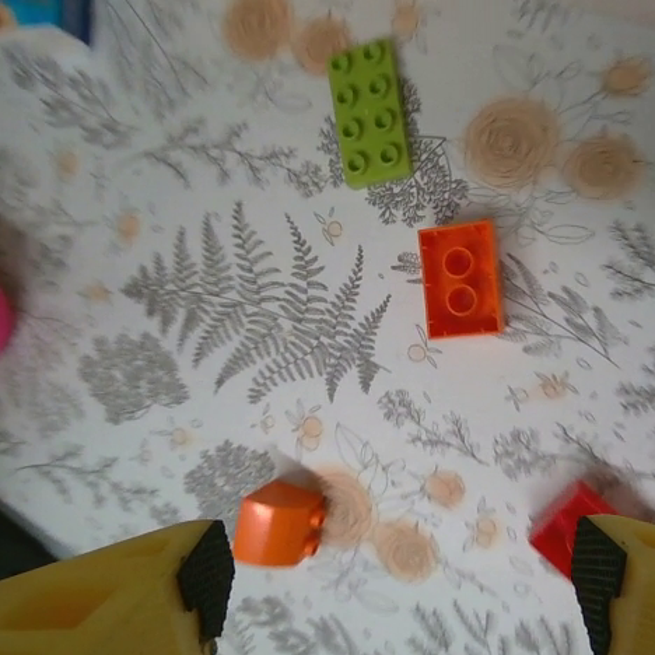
Prompt: wrist view, fingers at the green brick located at (x=371, y=94), up or down? Tell me briefly.
Response: Move the hand up.

Prompt: State whether the green brick located at (x=371, y=94) appears left or right of the gripper. Tell me briefly.
Response: My answer: left.

Prompt: Is the orange brick located at (x=461, y=277) less than 20 centimeters from the gripper's fingertips? Answer yes or no.
Response: yes

Prompt: Tool tip moves 50 centimeters along its heading. Still short of the green brick located at (x=371, y=94) afterwards? Answer yes or no.
Response: no

